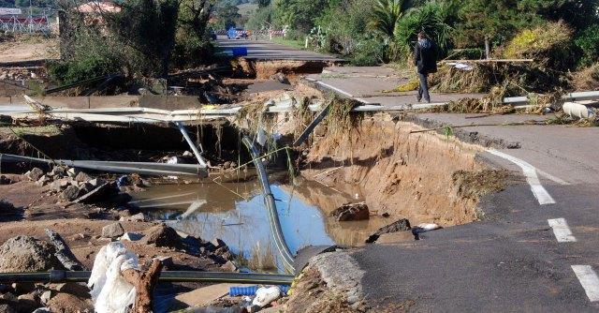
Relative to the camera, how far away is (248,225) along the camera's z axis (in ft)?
51.5

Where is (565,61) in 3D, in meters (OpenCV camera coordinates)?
(8.07, -2.88, 24.55)

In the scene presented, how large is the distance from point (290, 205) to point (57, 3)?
1713 centimetres

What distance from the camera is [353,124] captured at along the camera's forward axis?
57.1 feet

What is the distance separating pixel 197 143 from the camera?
790 inches

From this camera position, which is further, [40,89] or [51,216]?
[40,89]

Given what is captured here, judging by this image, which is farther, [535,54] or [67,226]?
[535,54]

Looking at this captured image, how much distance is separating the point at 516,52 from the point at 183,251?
49.8 feet

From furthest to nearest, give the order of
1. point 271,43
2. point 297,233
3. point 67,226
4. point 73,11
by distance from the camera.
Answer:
1. point 271,43
2. point 73,11
3. point 297,233
4. point 67,226

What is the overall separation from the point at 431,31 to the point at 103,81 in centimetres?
1168

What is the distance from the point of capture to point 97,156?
2031 cm

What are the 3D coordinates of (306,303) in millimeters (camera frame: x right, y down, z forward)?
(52, 1079, 5969)

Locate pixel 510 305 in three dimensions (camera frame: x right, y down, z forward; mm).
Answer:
(1448, 1018, 5559)

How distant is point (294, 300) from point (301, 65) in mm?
31869

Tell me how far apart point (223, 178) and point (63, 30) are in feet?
46.7

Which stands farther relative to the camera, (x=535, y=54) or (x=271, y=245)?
(x=535, y=54)

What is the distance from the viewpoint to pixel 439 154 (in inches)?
577

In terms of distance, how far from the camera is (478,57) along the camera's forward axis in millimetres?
26188

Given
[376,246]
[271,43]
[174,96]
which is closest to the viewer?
[376,246]

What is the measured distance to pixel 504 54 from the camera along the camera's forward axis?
24266 millimetres

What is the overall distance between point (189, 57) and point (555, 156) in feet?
101

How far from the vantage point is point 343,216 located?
15.6 m

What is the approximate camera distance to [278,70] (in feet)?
125
